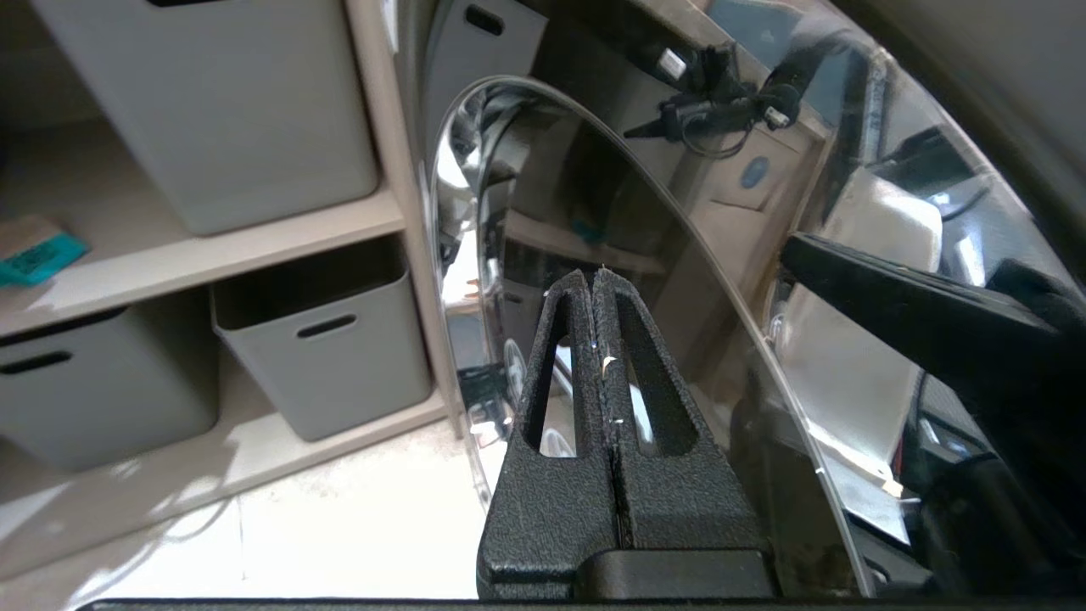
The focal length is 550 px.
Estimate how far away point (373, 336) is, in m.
0.798
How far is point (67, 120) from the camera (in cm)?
81.9
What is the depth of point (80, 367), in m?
0.728
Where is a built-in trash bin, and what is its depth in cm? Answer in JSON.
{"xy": [315, 315], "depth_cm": 72.4}
